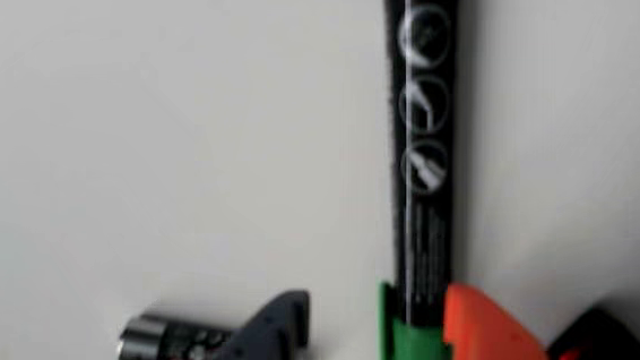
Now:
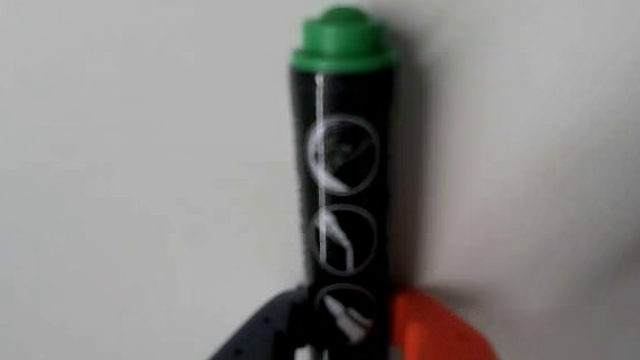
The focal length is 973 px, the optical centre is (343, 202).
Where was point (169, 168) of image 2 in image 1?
[290, 68]
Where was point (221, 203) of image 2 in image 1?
[328, 94]
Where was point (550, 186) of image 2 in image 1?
[569, 66]
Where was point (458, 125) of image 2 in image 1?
[502, 22]
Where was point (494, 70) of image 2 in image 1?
out of view
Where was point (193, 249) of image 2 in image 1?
[306, 134]
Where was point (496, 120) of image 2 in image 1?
[529, 17]
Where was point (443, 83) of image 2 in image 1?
out of view
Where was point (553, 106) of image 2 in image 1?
[569, 5]
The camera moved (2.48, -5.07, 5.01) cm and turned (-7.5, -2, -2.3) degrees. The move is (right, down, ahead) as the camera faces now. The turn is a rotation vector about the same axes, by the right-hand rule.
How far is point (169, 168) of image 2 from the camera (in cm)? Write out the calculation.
In image 1: (290, 68)
Lens distortion: small
Corrected for the turn = (290, 68) rotated by (7.5, 2, 2.3) degrees = (331, -66)
Parallax in y = -66 - 168 = -234 px
Pixels from centre = -66 - 202 = -268 px
Depth = (focal length × move down - pixels from centre × move ahead) / parallax = (973 × (-5.07) - (-268) × 5.01) / (-234) = (-4933.11 - (-1342.68)) / (-234) = -3590.43 / (-234) = 15.3 cm
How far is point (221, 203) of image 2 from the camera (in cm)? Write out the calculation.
In image 1: (328, 94)
Lens distortion: small
Corrected for the turn = (328, 94) rotated by (7.5, 2, 2.3) degrees = (369, -37)
Parallax in y = -37 - 203 = -240 px
Pixels from centre = -37 - 202 = -239 px
Depth = (focal length × move down - pixels from centre × move ahead) / parallax = (973 × (-5.07) - (-239) × 5.01) / (-240) = (-4933.11 - (-1197.39)) / (-240) = -3735.72 / (-240) = 15.6 cm
